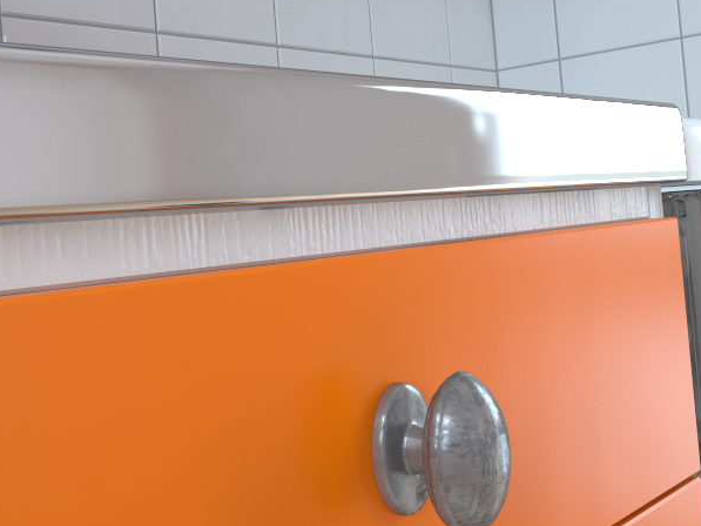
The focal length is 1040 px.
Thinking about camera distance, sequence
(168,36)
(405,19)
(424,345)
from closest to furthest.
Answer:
1. (424,345)
2. (168,36)
3. (405,19)

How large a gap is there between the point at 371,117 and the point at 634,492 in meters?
0.19

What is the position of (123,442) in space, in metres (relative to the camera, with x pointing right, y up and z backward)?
(-0.04, -0.04, -0.21)

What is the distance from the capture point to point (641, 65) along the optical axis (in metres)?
1.46

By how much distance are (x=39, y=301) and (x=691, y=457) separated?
309 millimetres

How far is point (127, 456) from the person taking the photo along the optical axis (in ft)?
0.68

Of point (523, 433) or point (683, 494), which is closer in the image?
point (523, 433)

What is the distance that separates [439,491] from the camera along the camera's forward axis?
0.83 feet

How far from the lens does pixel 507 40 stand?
1.59m

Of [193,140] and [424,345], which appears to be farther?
[424,345]

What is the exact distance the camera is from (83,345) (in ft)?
0.66

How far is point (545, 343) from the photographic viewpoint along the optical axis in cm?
34

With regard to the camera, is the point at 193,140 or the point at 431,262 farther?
the point at 431,262

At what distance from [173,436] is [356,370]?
61mm

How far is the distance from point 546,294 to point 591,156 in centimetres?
6

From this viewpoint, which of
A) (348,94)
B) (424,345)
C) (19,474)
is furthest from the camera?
(424,345)

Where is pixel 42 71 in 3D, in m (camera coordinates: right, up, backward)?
(-0.06, 0.04, -0.19)

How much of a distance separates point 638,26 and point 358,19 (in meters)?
0.41

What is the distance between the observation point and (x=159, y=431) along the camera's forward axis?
21 cm

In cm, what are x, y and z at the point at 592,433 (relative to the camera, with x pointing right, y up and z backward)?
(8, -6, -36)

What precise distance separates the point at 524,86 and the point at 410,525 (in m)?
1.37

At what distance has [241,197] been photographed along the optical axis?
0.77 ft

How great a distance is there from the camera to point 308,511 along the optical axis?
248 mm
